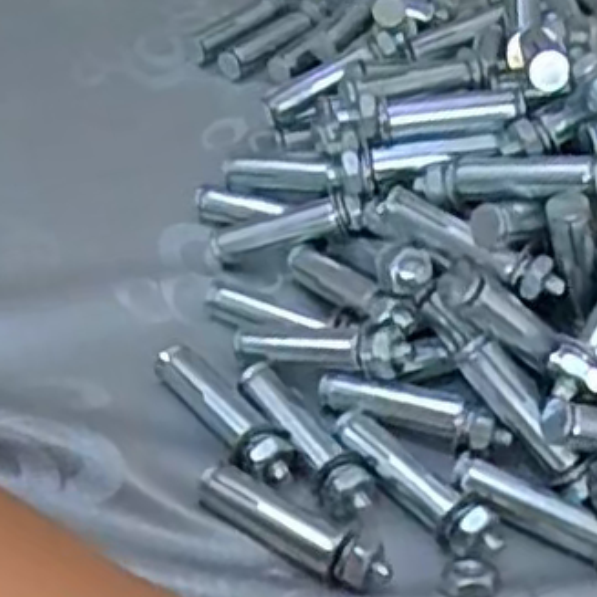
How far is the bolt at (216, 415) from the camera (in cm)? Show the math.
Edges: (159, 351), (289, 479)
Real size ≈ 5.1 cm
Size in the image = sqrt((289 - 159)^2 + (479 - 351)^2) = 182 px
Focal length ≈ 1130 px
Depth = focal length * real size / size in the image = 1130 * 5.1 / 182 = 31.7 cm
